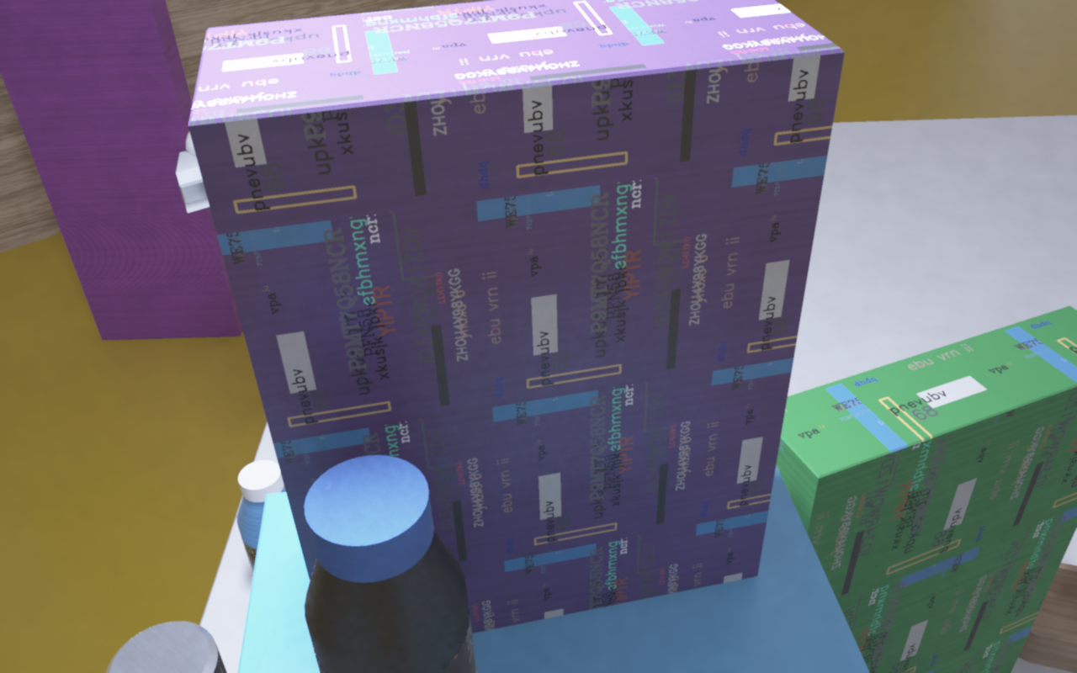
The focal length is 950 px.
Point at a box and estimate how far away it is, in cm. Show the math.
Pixel: (529, 272)
Opposite edges: (245, 339), (806, 285)
Size in pixels = √((806 − 245)² + (339 − 285)²) = 564 px
Real size ≈ 15.8 cm
Distance = focal length × real size / size in pixels = 950 × 15.8 / 564 = 26.6 cm
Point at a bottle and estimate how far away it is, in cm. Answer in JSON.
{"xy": [383, 574], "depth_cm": 22.5}
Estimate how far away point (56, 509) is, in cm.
167.5
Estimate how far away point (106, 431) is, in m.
1.836
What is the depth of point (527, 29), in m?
0.255
